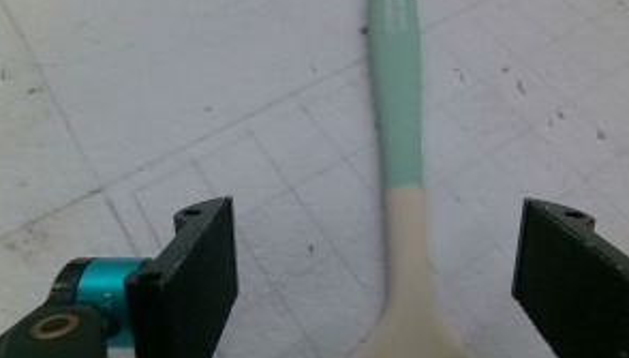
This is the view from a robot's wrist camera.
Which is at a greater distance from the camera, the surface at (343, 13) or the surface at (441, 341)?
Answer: the surface at (343, 13)
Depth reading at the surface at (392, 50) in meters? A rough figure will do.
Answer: 0.16 m
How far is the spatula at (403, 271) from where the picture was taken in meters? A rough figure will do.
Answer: 0.12 m
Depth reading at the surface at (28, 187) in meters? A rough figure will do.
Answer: 0.14 m
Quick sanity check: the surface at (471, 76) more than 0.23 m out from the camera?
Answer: no
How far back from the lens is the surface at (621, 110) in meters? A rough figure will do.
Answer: 0.16 m
